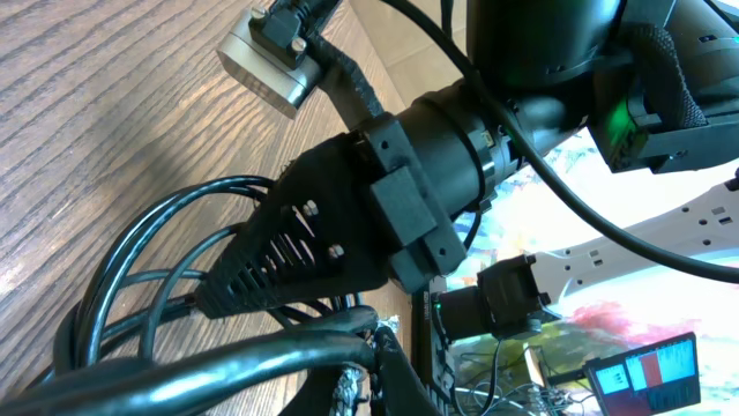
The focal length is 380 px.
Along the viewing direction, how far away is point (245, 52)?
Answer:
15.1 centimeters
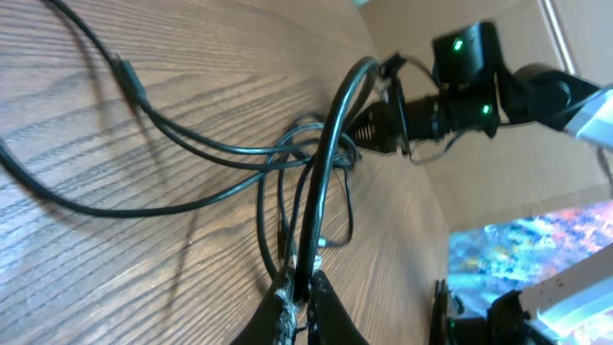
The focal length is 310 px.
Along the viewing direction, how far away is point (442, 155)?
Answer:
101.7 centimeters
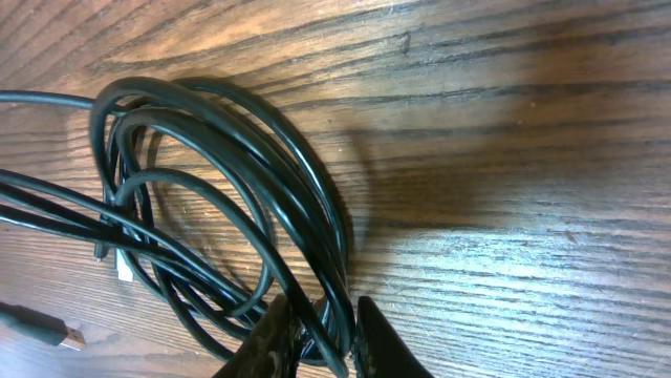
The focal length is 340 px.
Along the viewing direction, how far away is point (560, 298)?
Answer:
9.7 centimeters
